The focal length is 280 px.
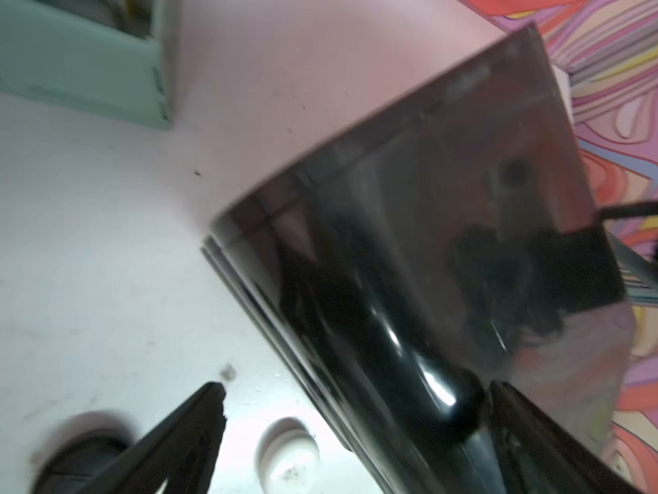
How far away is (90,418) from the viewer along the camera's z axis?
195mm

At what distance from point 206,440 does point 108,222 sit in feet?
0.572

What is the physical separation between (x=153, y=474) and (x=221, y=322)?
0.546 feet

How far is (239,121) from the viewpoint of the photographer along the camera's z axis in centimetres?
24.6

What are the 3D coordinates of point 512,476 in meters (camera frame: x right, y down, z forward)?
(0.055, 0.064, 0.078)

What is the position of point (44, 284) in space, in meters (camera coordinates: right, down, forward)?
(-0.176, 0.022, 0.190)

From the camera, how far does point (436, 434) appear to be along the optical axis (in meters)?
0.087

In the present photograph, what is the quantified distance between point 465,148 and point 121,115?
0.748 feet

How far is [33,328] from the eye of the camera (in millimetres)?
187

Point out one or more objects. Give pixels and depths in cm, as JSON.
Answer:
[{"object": "white case", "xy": [286, 453], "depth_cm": 22.5}]

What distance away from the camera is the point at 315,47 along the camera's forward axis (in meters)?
0.283

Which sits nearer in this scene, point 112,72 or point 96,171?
point 112,72

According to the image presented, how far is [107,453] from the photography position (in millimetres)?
182

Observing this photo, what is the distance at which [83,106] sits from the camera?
0.651ft

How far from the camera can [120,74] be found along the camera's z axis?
0.163 meters

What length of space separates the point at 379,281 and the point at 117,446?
0.208 metres

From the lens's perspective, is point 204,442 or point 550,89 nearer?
point 204,442

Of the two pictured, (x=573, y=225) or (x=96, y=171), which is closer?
(x=573, y=225)
